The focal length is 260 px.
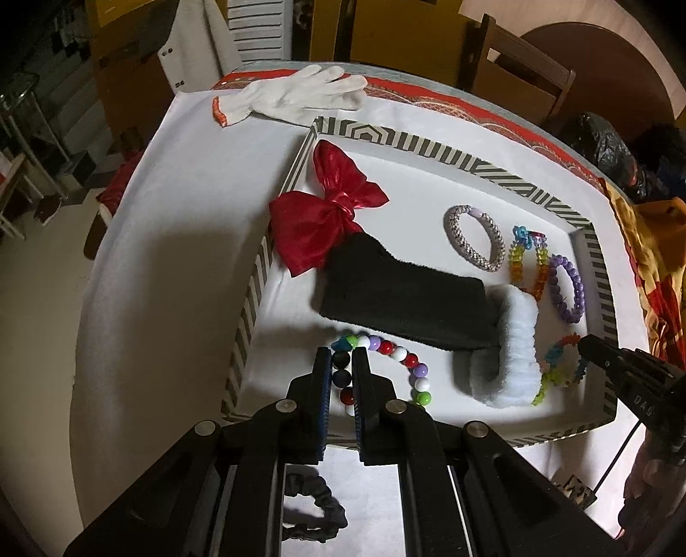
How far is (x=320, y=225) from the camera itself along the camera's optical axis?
0.510 ft

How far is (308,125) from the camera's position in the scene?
0.753 feet

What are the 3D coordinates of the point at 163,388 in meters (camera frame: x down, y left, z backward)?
(0.067, 0.119, -0.136)

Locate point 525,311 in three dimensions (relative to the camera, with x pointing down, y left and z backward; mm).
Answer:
(16, -121, -145)

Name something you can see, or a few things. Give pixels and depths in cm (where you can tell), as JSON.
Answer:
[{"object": "striped-rimmed tray", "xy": [429, 144], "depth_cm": 19.4}, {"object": "black scrunchie", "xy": [317, 510], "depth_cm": 12.1}, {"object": "red bow", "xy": [326, 206], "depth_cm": 16.1}, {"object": "multicoloured bead bracelet", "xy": [399, 354]}]

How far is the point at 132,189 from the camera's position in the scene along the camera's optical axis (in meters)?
0.191

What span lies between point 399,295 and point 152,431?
18.6 centimetres

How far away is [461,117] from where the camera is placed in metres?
0.288

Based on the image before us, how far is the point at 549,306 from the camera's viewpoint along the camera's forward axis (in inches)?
7.58

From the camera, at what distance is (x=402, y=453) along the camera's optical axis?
65mm

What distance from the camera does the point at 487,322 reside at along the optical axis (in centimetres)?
14.6

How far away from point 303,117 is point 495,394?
0.293 m

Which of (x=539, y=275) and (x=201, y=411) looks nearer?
(x=201, y=411)

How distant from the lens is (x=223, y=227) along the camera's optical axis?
0.181m

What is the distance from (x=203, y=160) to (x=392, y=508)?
1.063 ft

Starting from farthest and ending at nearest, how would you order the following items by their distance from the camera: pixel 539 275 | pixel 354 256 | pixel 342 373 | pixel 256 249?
pixel 539 275 > pixel 256 249 > pixel 354 256 > pixel 342 373

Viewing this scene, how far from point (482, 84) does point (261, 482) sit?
90.1 cm

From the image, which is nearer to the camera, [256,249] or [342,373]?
[342,373]
